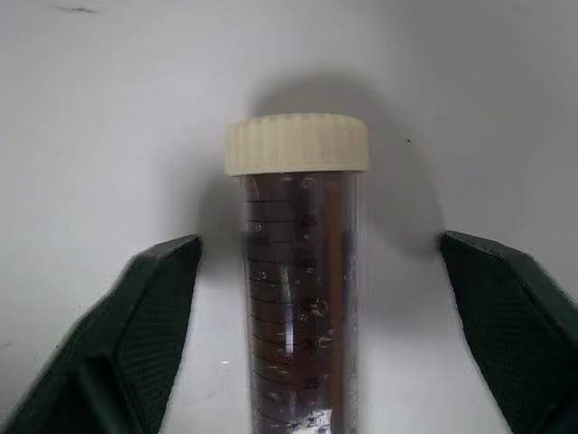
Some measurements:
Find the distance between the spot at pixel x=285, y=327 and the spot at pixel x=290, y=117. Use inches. The direct distance between the spot at pixel x=285, y=327 and the spot at pixel x=290, y=117 works out to 1.8 inches.
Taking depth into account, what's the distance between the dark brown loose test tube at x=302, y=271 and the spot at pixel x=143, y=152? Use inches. The estimated distance from the spot at pixel x=143, y=152 to the dark brown loose test tube at x=302, y=271 is 2.2 inches.
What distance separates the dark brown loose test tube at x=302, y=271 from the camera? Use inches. The distance from the camera to the dark brown loose test tube at x=302, y=271 is 3.0 inches.
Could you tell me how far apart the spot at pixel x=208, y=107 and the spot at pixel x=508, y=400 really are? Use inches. The spot at pixel x=208, y=107 and the spot at pixel x=508, y=400 sit about 3.8 inches from each other.
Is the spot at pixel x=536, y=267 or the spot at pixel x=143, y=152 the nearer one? In the depth comparison of the spot at pixel x=536, y=267 and the spot at pixel x=143, y=152, the closer one is the spot at pixel x=536, y=267.
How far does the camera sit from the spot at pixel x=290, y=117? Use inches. The camera is separated from the spot at pixel x=290, y=117 by 2.9 inches.
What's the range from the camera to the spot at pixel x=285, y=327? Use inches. The camera sees the spot at pixel x=285, y=327 at a depth of 3.1 inches.
